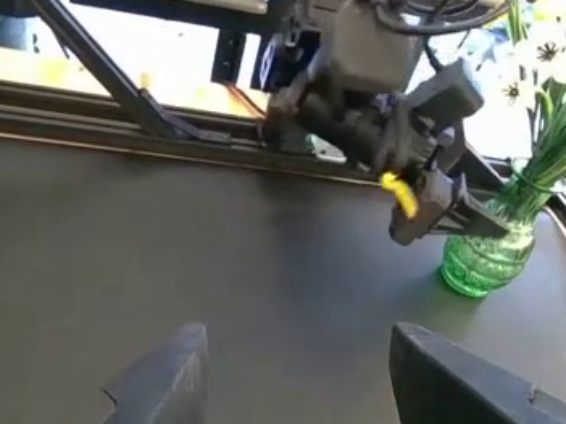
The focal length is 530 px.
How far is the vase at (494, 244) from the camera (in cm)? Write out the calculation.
Actual span ≈ 12.5 cm
Opposite edges: (452, 287), (550, 189)
Span in pixels = √((550 - 452)² + (287 - 189)²) = 139 px
Distance = focal length · actual span / span in pixels = 530 · 12.5 / 139 = 47.7 cm
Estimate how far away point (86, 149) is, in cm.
55.6
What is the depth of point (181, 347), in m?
0.091
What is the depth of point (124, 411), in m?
0.068
